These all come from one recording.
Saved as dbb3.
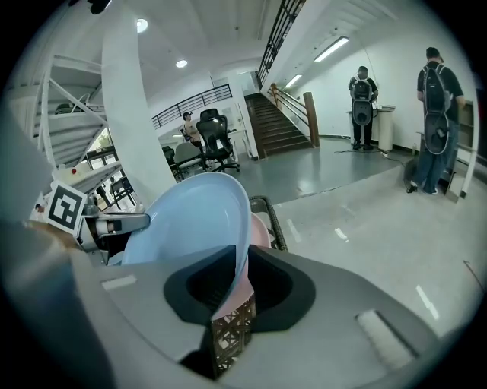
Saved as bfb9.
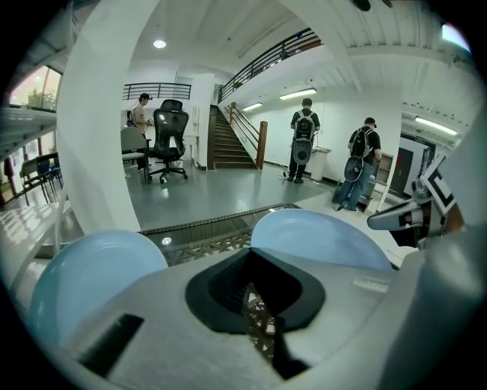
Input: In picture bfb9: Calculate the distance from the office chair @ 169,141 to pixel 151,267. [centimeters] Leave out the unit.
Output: 173
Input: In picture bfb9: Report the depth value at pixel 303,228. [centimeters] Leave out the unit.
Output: 24
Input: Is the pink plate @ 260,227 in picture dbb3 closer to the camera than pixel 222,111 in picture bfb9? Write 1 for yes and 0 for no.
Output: 1
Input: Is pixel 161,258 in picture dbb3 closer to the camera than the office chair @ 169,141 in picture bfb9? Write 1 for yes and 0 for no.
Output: 1
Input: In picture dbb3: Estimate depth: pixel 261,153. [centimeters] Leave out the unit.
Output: 242
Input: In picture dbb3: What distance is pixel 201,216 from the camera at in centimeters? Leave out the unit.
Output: 19
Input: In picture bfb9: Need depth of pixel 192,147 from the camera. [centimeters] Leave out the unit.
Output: 298
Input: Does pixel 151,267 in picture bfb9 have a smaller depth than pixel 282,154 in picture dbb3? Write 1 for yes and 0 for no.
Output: 1
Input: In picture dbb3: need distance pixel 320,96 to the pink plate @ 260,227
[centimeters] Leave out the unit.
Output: 459
